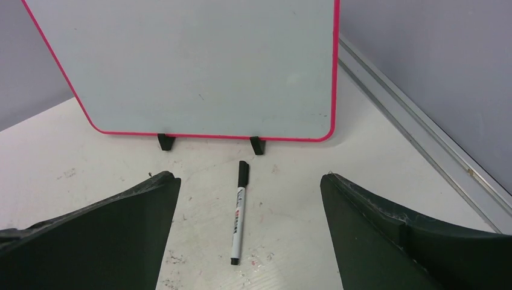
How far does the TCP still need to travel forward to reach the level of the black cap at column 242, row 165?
Approx. 14 cm
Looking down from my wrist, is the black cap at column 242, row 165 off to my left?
Yes
